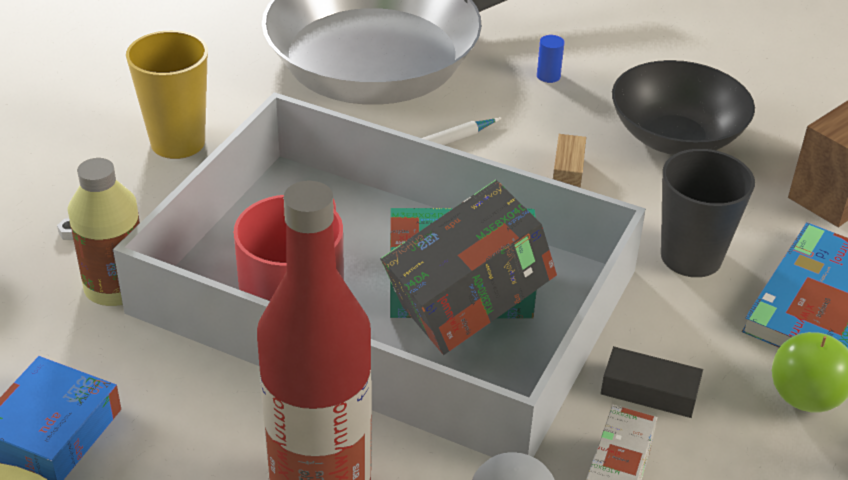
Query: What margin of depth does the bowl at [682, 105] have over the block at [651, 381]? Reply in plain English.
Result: Looks like 32.2 cm.
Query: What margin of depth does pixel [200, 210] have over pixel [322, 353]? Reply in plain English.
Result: Looks like 35.6 cm.
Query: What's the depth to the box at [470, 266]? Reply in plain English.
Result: It's about 101.1 cm away.
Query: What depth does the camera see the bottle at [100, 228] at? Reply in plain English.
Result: I'd estimate 108.7 cm.
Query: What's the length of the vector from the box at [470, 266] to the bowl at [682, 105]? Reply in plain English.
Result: Close to 47.2 cm.
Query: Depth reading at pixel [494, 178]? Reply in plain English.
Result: I'd say 119.8 cm.
